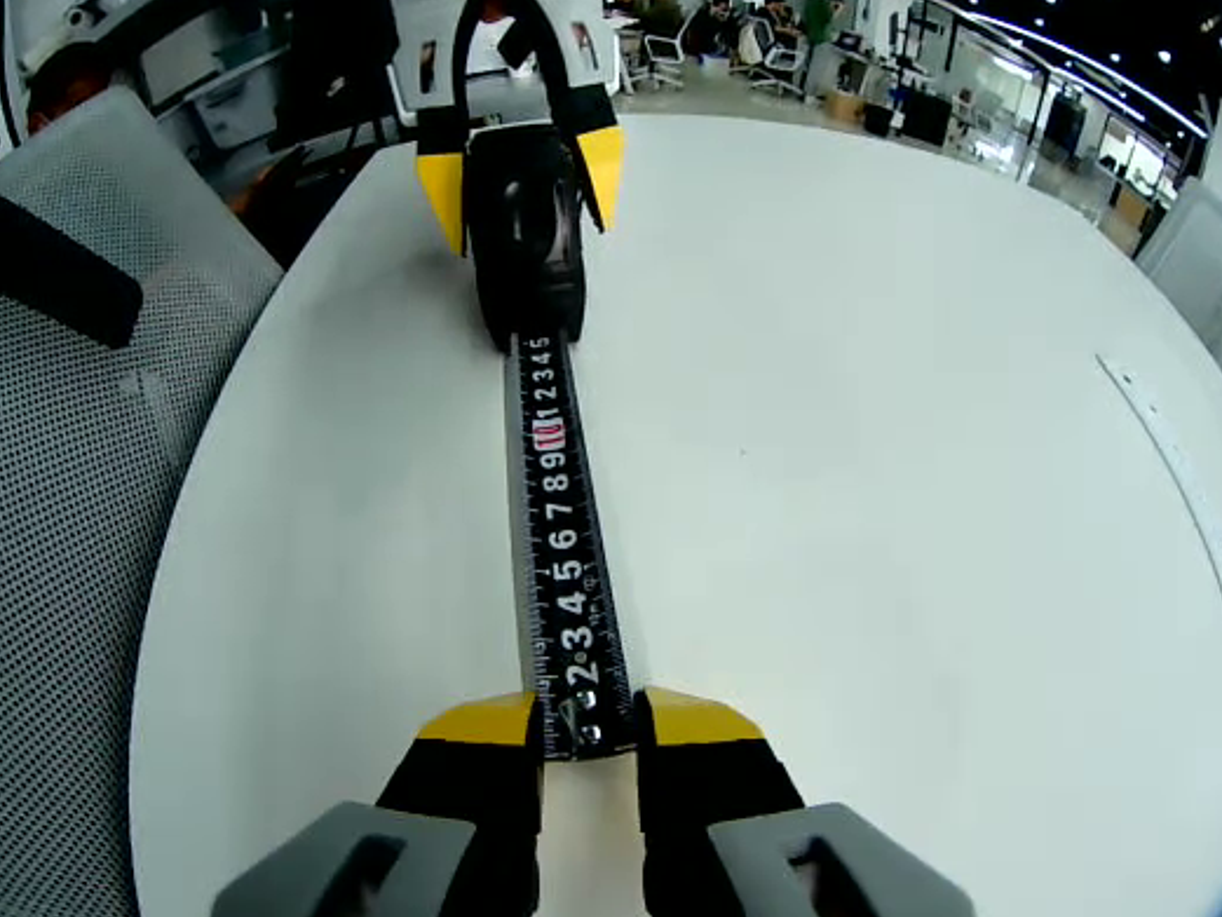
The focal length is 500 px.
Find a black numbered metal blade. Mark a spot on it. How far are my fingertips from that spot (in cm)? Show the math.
Where the fingertips would meet: at (590, 689), depth ~ 12.5 cm
Black numbered metal blade: at (582, 681), depth ~ 12.0 cm
Forward = object depth - fingertip depth = 12.0 - 12.5 = -0.5 cm
Right of the fingertips ~ -0.2 cm
Down from the fingertips ~ -0.5 cm
Total distance = sqrt(forward**2 + right**2 + down**2) = sqrt((-0.5)**2 + (-0.2)**2 + (-0.5)**2) = 0.7 cm
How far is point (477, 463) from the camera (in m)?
0.176
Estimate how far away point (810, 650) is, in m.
0.129
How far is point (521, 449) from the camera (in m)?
0.166
